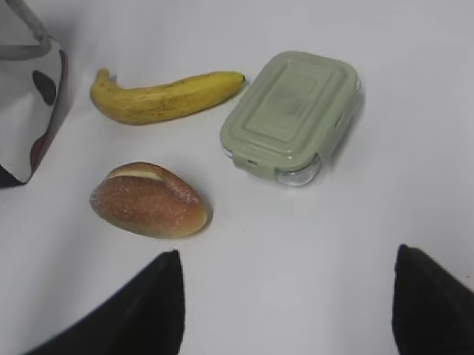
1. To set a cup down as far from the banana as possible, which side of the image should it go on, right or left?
right
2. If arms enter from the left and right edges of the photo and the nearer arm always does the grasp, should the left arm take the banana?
yes
